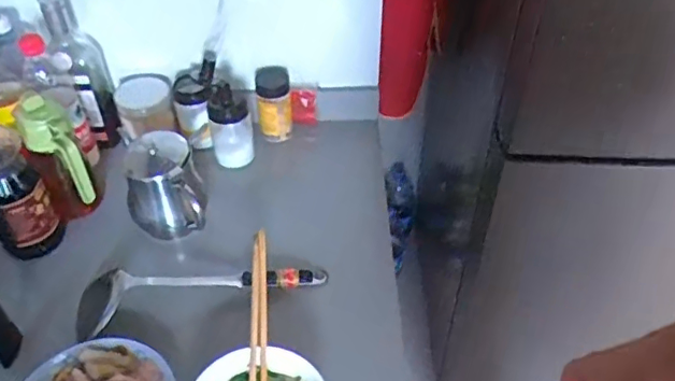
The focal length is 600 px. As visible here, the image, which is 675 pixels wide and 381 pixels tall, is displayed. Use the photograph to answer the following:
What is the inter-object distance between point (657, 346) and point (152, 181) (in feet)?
1.916

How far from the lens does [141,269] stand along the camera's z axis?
88.7 centimetres

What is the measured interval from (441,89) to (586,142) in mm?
328

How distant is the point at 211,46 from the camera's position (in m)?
0.906

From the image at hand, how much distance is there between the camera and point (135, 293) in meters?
0.727

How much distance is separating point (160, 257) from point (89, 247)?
99 millimetres

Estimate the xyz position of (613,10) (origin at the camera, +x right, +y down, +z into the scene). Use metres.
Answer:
(0.229, -0.149, 0.500)

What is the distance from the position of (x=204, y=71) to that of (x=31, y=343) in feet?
1.465

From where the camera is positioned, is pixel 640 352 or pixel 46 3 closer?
pixel 640 352

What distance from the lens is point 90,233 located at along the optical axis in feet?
2.804

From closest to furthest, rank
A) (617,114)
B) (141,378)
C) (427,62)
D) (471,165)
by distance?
1. (141,378)
2. (617,114)
3. (427,62)
4. (471,165)

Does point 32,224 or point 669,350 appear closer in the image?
point 669,350

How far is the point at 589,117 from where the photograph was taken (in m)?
0.748

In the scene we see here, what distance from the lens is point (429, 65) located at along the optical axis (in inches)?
40.01

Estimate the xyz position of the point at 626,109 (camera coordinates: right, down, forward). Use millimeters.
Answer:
(348, -98, 726)

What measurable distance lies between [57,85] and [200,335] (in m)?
0.391

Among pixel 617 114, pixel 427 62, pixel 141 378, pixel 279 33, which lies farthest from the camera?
pixel 279 33

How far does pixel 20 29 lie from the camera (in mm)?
831

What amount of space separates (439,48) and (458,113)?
0.195m

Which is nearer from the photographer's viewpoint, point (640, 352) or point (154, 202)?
point (640, 352)

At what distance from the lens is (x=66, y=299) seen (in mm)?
845

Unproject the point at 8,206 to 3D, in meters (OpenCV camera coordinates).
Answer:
(-0.403, 0.019, 0.737)

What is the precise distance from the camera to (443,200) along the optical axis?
1.433 metres
